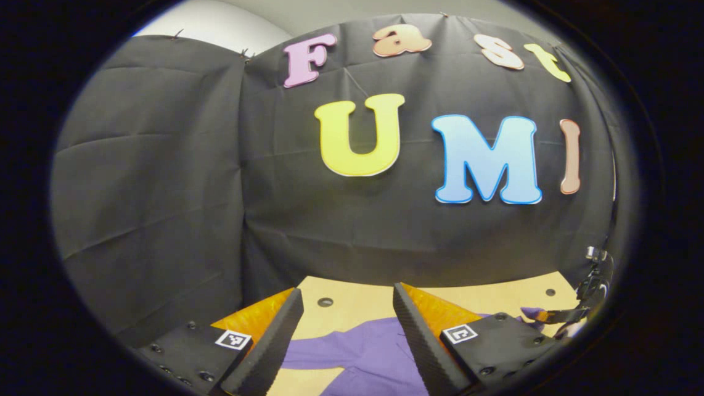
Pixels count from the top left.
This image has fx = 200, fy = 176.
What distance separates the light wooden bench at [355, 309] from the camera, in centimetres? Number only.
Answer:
60.2
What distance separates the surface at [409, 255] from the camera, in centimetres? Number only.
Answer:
71.6
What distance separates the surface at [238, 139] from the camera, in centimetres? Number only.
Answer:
101.6
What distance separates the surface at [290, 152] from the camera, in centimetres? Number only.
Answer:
86.6
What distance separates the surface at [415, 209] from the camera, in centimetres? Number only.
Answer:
69.2
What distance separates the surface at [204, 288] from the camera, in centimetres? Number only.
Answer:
71.1
